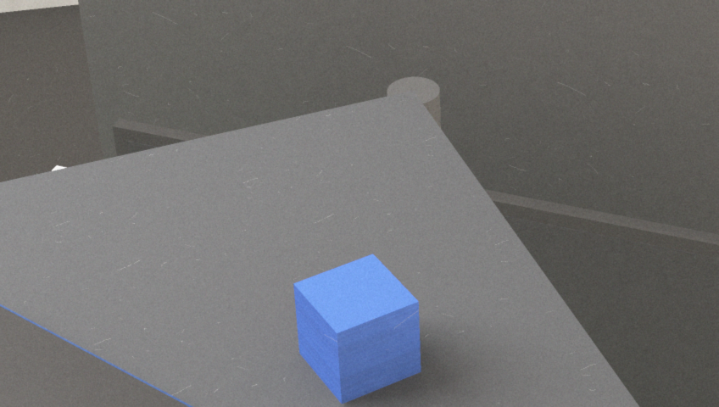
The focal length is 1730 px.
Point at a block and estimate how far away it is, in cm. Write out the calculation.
Position in the image: (358, 327)
Endpoints: (336, 267), (381, 387)
Size in pixels = √((381 − 336)² + (387 − 267)²) = 128 px
Actual size ≈ 4.0 cm
Distance from the camera = focal length × actual size / size in pixels = 1730 × 4.0 / 128 = 54.1 cm
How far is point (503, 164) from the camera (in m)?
1.10
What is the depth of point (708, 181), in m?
1.05
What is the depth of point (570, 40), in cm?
102.9
